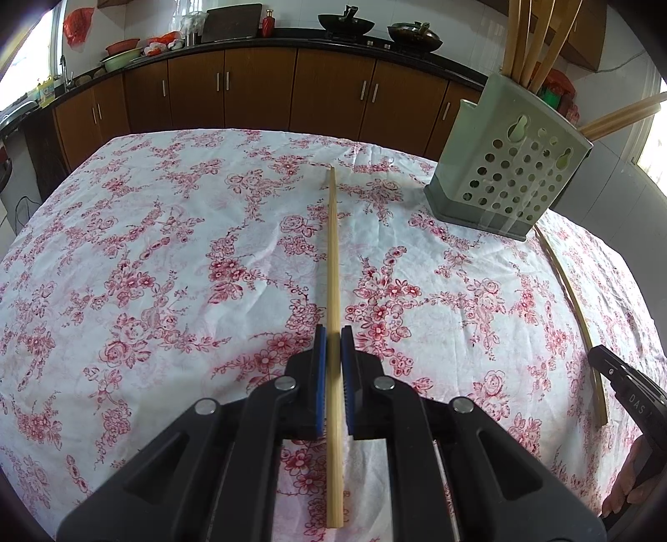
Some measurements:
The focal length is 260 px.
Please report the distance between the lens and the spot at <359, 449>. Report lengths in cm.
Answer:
9.6 cm
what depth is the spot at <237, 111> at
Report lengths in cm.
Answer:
111.4 cm
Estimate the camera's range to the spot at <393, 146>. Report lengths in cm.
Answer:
124.8 cm
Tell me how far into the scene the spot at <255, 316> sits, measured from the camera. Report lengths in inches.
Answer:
5.2 in
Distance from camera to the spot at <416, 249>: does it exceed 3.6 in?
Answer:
yes
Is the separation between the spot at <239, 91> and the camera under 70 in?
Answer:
yes
